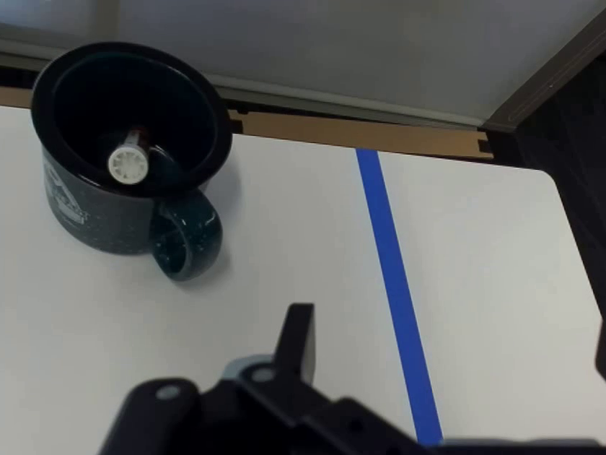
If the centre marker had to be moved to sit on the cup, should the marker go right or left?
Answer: left
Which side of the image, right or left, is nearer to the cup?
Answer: left
